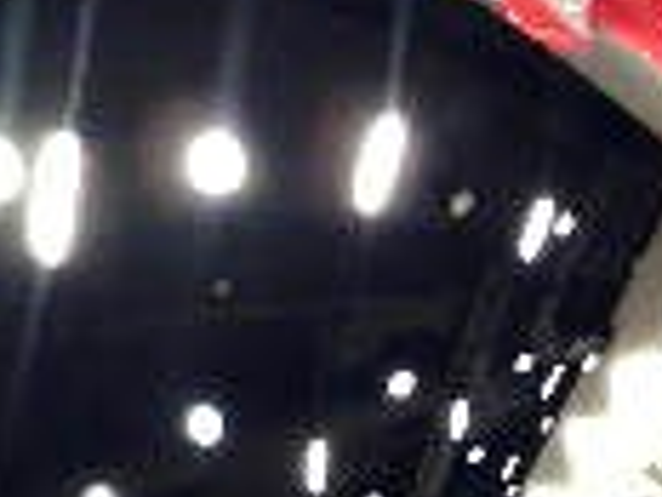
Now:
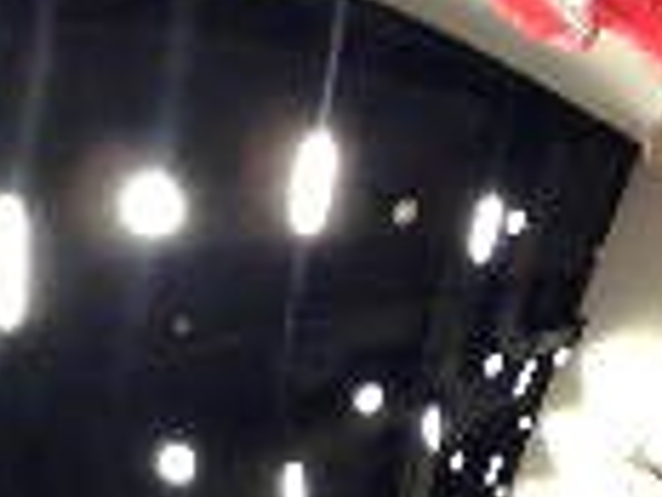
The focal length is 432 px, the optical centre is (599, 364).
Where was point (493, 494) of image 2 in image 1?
[506, 491]
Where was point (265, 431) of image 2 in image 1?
[298, 405]
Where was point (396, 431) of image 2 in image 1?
[423, 418]
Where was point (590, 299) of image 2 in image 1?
[625, 305]
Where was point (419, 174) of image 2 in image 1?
[471, 166]
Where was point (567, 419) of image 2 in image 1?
[589, 426]
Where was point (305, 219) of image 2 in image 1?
[356, 197]
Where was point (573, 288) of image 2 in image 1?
[611, 291]
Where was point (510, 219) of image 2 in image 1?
[560, 219]
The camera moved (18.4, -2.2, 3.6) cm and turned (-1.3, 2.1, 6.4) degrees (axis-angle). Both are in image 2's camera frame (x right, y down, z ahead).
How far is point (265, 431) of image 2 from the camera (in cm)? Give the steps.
In image 1: (298, 405)
Lens distortion: too large to triangulate
Depth by eye ≈ 305.5 cm
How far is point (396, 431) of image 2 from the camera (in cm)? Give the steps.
In image 1: (423, 418)
Lens distortion: too large to triangulate
Depth by eye ≈ 463.1 cm
